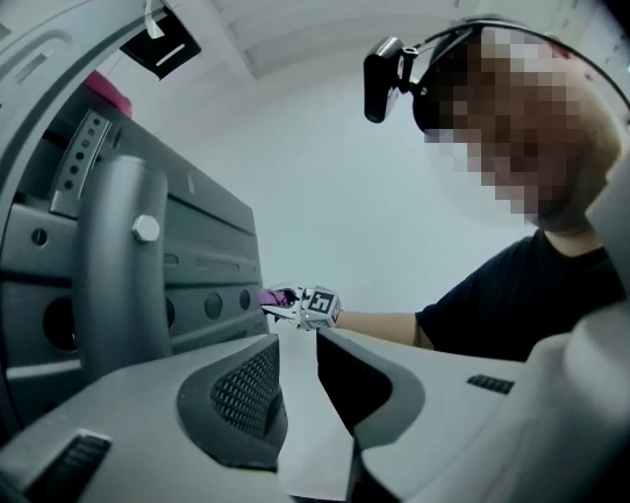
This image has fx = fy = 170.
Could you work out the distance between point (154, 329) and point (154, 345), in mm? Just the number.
26
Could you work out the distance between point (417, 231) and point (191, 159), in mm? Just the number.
1472
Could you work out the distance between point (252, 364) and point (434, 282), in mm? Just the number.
861
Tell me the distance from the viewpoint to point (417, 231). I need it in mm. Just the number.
754
